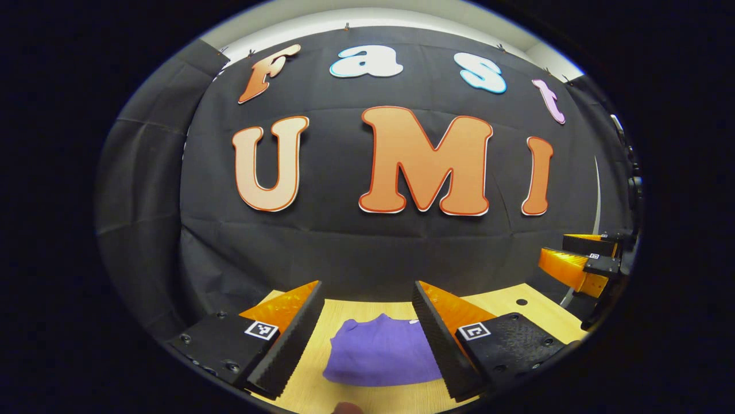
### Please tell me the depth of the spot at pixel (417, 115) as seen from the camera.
Roughly 44 cm from the viewpoint.

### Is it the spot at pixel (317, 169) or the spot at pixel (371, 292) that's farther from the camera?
I think the spot at pixel (371, 292).

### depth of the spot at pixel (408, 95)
That's 44 cm.

